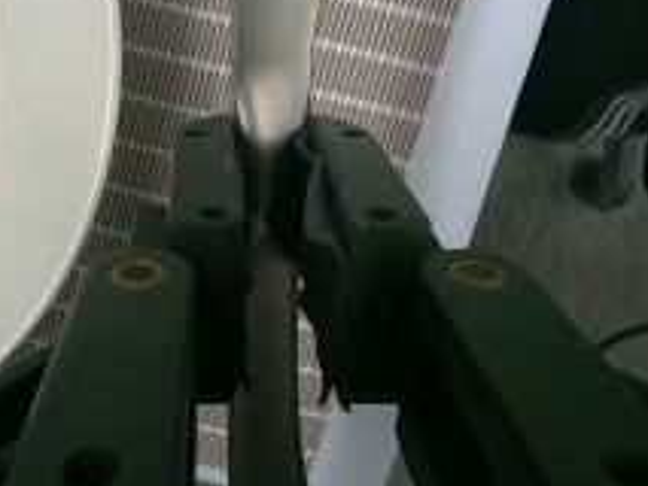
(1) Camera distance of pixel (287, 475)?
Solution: 0.089 meters or so.
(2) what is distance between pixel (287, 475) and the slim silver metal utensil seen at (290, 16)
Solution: About 0.065 meters.
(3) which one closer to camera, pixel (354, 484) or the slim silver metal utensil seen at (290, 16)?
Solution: The slim silver metal utensil seen at (290, 16) is in front.
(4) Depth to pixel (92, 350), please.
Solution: Roughly 0.062 meters from the viewpoint.
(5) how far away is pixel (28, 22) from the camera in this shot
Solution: It's roughly 0.146 meters from the lens.
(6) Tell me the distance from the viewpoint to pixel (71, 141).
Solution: It's about 0.149 meters away.
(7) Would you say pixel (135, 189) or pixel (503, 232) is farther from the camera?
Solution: Looks like pixel (503, 232).
